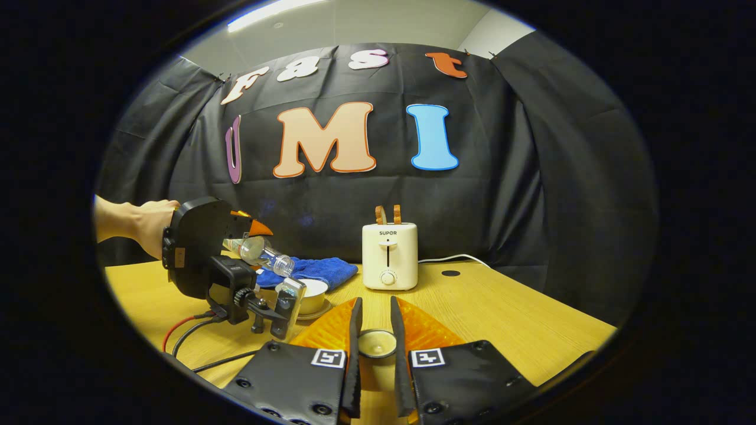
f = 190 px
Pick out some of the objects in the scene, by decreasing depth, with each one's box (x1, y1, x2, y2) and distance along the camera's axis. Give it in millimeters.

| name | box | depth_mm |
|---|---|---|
| beige letter M | [273, 102, 376, 178] | 603 |
| blue letter I | [406, 104, 459, 171] | 601 |
| purple letter U | [225, 116, 242, 184] | 593 |
| blue towel | [256, 257, 358, 290] | 446 |
| white toaster | [362, 223, 418, 290] | 398 |
| white bowl | [275, 279, 328, 315] | 256 |

